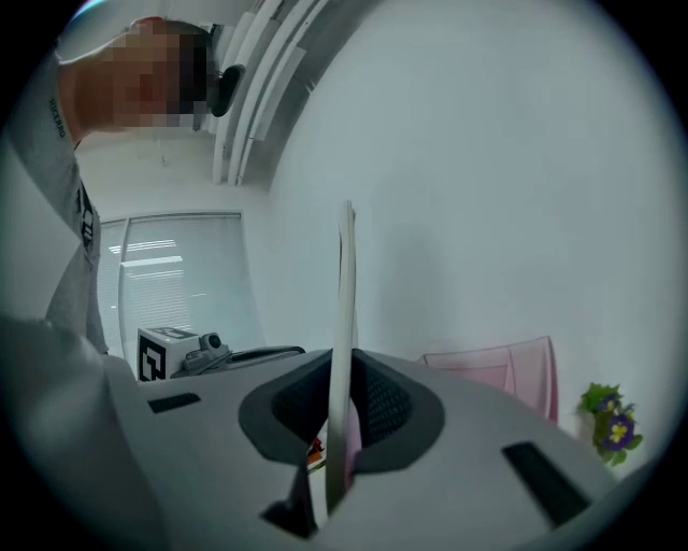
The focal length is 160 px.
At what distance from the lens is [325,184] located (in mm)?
707

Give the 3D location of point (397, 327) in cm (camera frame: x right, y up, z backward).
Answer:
(16.9, -18.1, -49.9)

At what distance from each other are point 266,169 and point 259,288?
1293mm

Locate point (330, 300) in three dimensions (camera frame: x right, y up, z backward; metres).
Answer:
(-0.068, -0.134, -0.748)

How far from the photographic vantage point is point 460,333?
353mm

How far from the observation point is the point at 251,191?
4.382 ft

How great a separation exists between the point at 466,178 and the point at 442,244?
17.4 centimetres

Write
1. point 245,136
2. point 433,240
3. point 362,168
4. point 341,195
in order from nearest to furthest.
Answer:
point 433,240
point 362,168
point 341,195
point 245,136

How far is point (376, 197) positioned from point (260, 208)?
1.275m

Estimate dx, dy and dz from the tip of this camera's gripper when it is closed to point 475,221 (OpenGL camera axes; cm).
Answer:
(30.6, 17.0, -19.7)

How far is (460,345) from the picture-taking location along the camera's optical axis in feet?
1.149

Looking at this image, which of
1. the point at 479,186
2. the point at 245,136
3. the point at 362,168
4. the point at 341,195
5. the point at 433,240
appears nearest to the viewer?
the point at 479,186

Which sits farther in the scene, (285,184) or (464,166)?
(285,184)

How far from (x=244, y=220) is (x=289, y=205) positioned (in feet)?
1.828

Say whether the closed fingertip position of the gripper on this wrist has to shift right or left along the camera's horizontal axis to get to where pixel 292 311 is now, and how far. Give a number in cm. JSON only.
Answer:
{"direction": "left", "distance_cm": 35.3}

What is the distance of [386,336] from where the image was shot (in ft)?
1.738

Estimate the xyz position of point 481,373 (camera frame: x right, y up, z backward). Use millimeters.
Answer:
(317, -237, -275)

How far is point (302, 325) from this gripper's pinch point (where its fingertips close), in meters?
0.955

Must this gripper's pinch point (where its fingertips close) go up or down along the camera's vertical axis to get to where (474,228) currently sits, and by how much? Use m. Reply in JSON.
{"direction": "up", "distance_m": 0.153}

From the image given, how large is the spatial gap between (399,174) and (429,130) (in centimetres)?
15.5

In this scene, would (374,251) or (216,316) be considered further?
(216,316)

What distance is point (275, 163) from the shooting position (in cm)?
130.5

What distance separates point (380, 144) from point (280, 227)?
2.969ft

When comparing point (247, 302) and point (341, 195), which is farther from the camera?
point (247, 302)

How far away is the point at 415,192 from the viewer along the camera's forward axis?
40.4 cm

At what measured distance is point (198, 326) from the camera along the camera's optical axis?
86.4 cm

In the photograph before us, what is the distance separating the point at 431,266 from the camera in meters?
0.403
